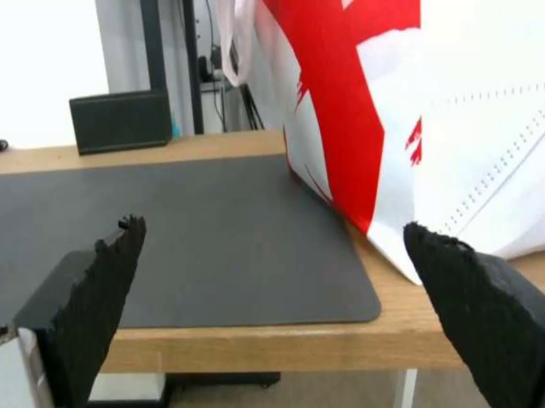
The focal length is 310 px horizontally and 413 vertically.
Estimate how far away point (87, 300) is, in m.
0.088
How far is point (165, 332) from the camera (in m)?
0.188
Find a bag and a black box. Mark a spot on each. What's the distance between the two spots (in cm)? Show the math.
Bag: pixel (415, 102), depth ≈ 20.2 cm
Black box: pixel (131, 119), depth ≈ 70.1 cm
Difference across the image ≈ 39.7 cm
Depth difference = 70.1 − 20.2 = 49.9 cm
Total distance = √(difference across the image² + depth difference²) = √(39.7² + 49.9²) = 63.8 cm
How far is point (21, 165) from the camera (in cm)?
69.6
